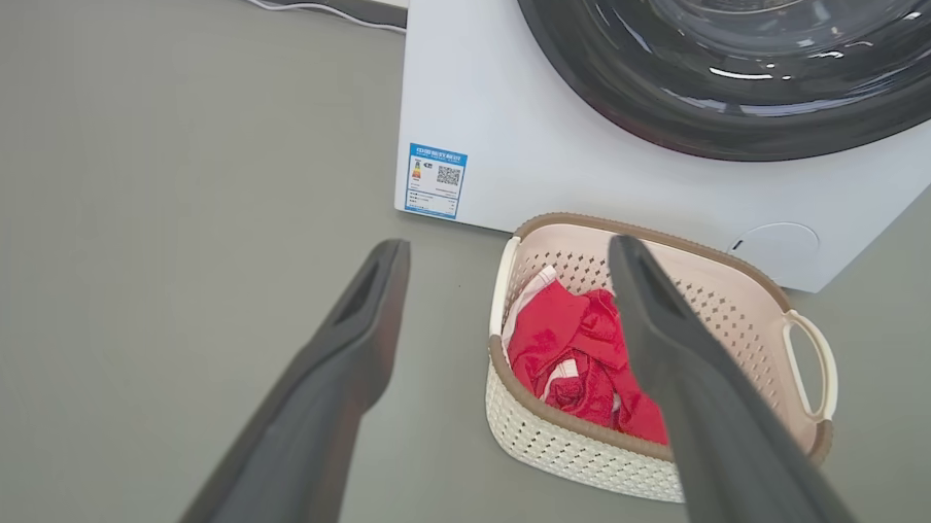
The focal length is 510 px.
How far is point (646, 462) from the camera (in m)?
0.376
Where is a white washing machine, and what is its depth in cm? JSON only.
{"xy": [739, 5], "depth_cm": 46.5}
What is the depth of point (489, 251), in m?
0.648
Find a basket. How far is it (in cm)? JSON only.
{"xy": [565, 446], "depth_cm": 39.3}
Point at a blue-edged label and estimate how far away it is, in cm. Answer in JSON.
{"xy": [438, 165], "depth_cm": 57.8}
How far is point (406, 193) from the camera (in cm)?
60.9
